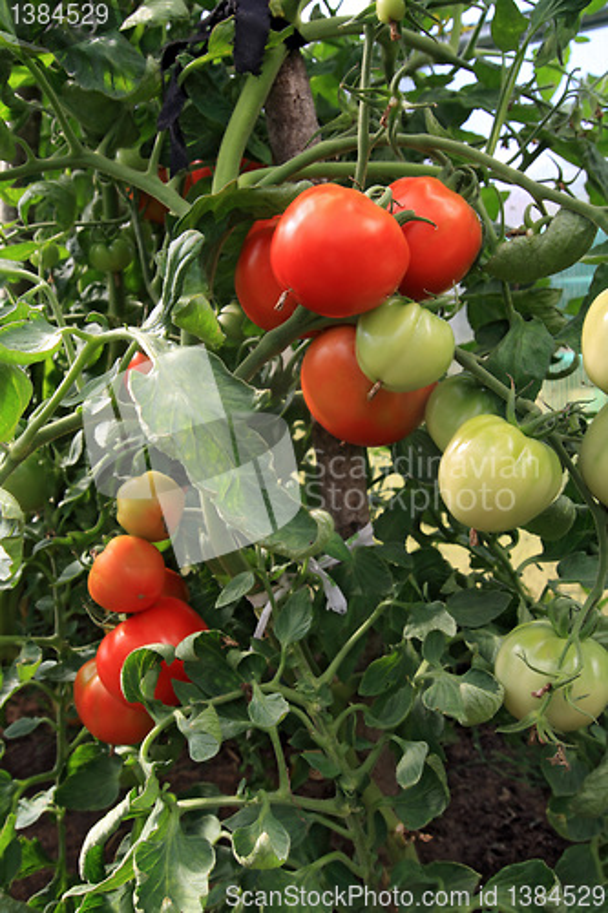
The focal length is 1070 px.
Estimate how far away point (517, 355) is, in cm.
64.5
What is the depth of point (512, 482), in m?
0.574
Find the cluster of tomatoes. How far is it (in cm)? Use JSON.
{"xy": [366, 289], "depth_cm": 57.4}
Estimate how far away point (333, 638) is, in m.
0.772
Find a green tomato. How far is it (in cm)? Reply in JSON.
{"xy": [497, 475], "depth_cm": 57.2}
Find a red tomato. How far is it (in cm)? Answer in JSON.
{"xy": [338, 251], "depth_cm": 56.4}
